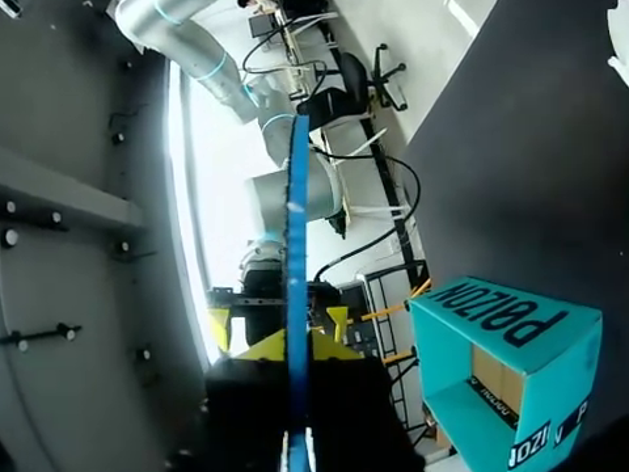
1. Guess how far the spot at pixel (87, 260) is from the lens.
83 in
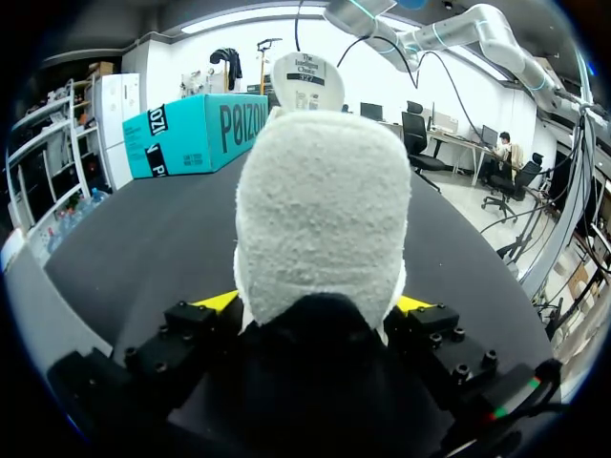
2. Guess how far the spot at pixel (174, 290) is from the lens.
5 in
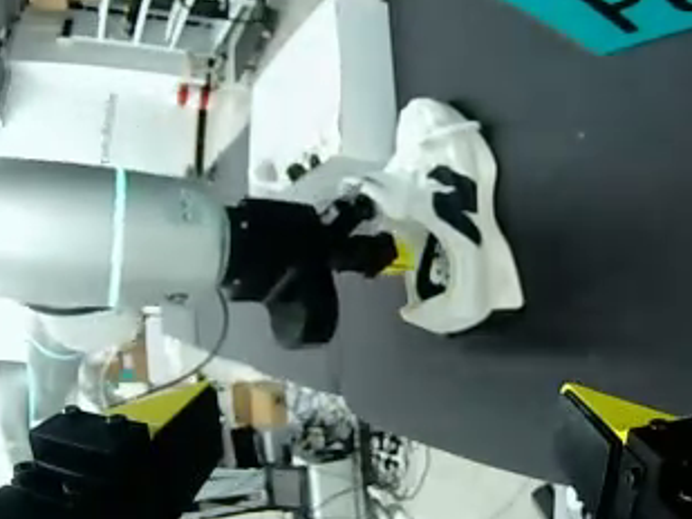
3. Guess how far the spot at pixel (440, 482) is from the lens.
68 in
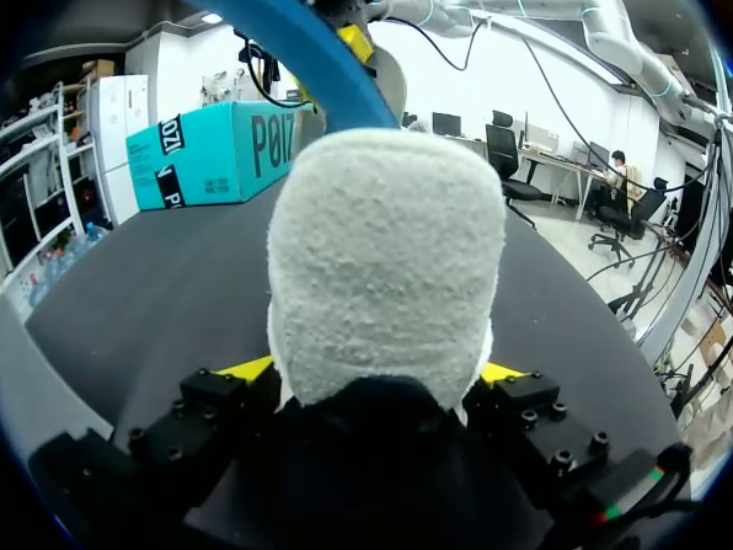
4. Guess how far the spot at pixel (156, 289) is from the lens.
7 in
